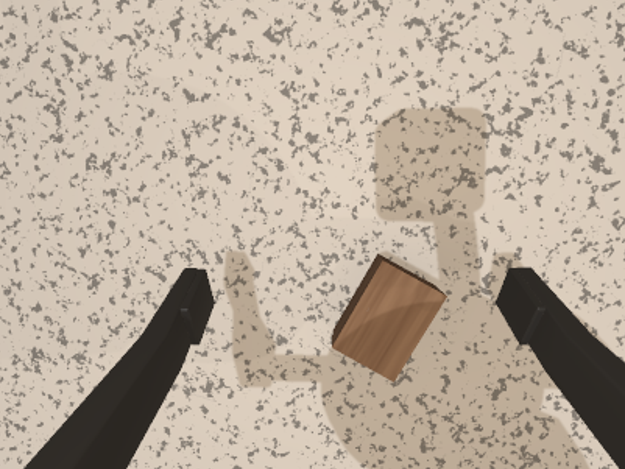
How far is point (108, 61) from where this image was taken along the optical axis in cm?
13.4

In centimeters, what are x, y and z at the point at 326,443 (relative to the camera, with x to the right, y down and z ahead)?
(0.6, 8.8, 14.1)

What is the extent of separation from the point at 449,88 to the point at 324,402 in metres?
0.13

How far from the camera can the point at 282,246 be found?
13.5 centimetres

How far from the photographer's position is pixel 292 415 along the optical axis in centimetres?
14.1

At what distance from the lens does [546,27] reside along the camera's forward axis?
0.390ft

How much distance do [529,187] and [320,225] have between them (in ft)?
0.26

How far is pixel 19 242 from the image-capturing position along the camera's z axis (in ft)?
0.47

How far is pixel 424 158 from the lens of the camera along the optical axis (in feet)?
0.42

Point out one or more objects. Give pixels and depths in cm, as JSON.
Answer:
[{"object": "block", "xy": [387, 318], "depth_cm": 11.8}]

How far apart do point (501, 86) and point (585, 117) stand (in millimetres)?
32

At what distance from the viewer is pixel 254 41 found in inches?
5.05

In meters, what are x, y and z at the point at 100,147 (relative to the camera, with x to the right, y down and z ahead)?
(-0.084, -0.035, 0.137)

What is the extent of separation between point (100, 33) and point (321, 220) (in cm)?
11.2

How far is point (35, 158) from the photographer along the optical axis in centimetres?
14.0
